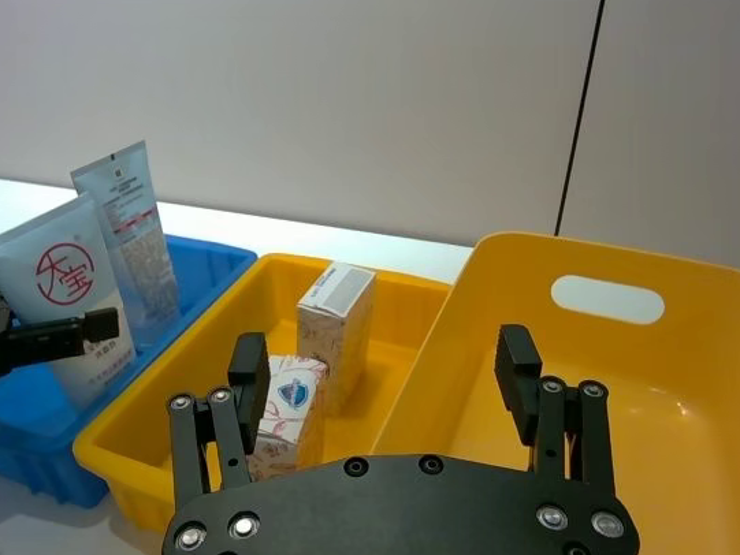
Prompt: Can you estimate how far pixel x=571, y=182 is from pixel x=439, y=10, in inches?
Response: Roughly 8.6 in.

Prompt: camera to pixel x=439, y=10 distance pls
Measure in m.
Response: About 0.513 m from the camera.

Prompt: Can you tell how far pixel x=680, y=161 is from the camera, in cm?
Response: I'd say 51.8 cm.

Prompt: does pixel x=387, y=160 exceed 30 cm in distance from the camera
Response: Yes.

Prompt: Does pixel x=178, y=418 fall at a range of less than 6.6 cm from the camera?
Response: No.

